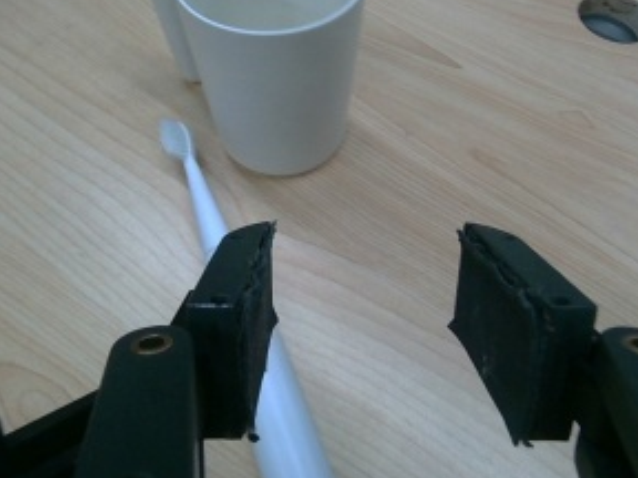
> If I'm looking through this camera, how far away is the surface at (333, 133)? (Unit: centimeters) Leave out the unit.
23.8
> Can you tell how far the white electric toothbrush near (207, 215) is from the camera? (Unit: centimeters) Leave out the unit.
23.4
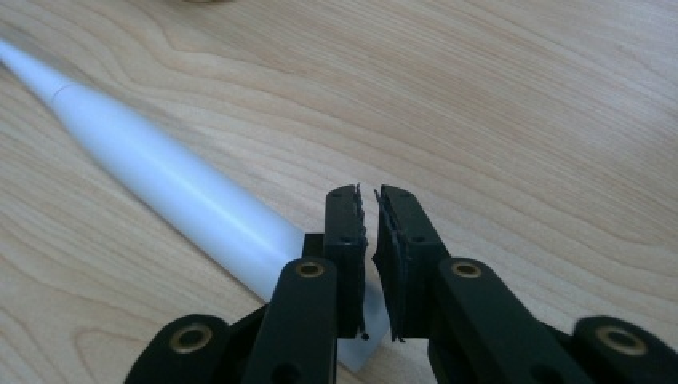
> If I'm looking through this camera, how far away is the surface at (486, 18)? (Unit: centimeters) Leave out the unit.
17.7
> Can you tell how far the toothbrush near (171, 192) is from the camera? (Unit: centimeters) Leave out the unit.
11.3
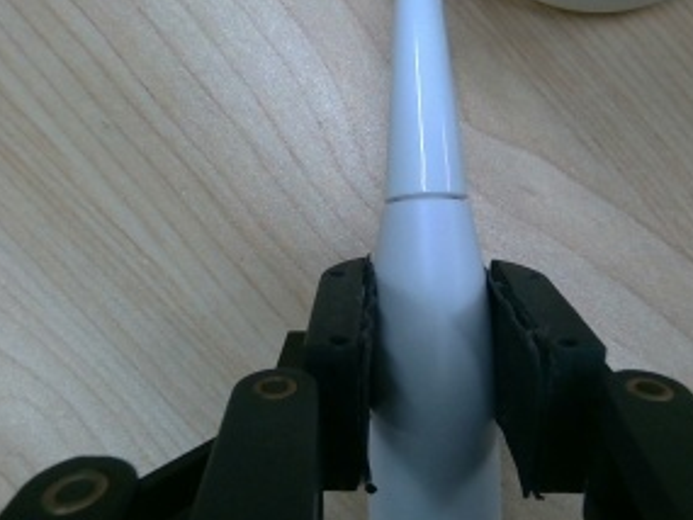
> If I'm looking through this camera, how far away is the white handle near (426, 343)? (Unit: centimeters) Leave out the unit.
8.5
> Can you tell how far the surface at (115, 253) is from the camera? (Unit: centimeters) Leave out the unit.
12.1
